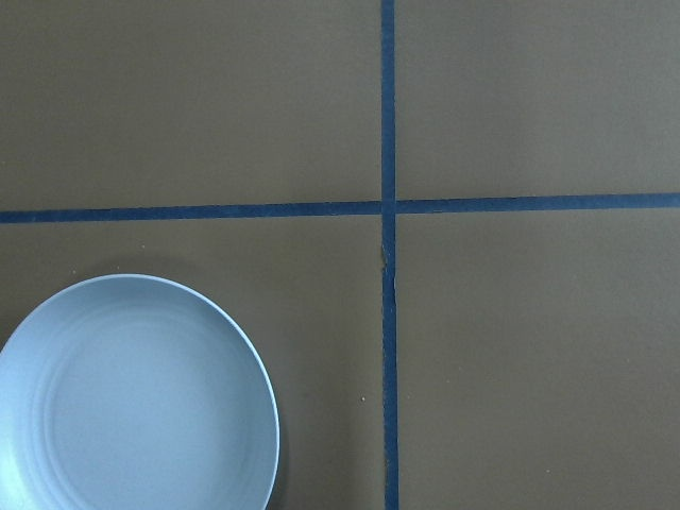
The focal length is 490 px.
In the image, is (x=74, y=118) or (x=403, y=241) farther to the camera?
(x=74, y=118)

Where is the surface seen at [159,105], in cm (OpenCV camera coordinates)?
(-14.5, -11.9, 39.4)

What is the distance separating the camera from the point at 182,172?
39.0 cm

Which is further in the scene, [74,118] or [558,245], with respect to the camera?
[74,118]

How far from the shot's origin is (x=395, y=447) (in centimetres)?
36.2

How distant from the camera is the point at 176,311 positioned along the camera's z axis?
0.373 metres

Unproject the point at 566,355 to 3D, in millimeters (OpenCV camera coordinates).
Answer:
(162, 73, 353)

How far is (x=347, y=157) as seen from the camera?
37.6 cm

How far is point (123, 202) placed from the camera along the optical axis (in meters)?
0.394

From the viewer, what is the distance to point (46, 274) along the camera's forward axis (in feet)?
1.306

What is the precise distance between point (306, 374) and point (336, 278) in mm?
76

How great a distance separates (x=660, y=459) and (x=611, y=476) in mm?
36

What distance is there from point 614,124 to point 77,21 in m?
0.432

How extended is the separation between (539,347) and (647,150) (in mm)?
162

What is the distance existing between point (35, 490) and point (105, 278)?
172 mm

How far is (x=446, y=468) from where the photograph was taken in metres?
0.358

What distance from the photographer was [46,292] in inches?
15.65

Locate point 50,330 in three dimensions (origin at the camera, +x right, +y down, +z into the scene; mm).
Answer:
(-221, 59, 373)

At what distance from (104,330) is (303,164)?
0.200 metres

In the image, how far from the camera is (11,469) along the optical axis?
0.369 metres

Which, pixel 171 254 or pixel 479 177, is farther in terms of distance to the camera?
pixel 171 254
